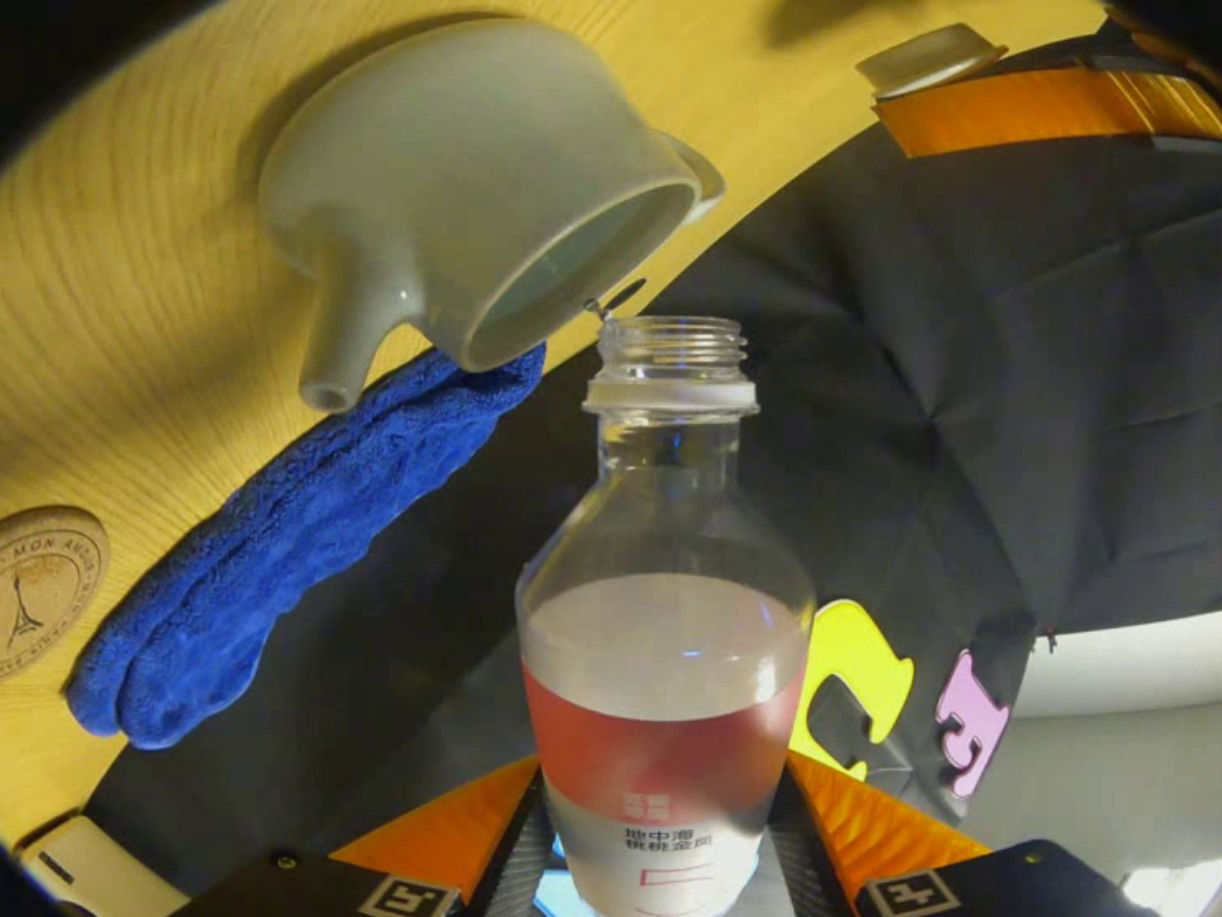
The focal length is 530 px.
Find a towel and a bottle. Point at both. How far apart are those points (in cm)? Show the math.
Towel: at (333, 472), depth ≈ 19.5 cm
Bottle: at (663, 596), depth ≈ 8.1 cm
Difference in the image plane ≈ 14.5 cm
Depth difference = 19.5 - 8.1 = 11.4 cm
Straight-line distance = √(difference in the image plane² + depth difference²) = √(14.5² + 11.4²) = 18.4 cm
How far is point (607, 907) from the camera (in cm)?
10.5
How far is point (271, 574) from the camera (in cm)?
19.3
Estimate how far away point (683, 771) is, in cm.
8.0
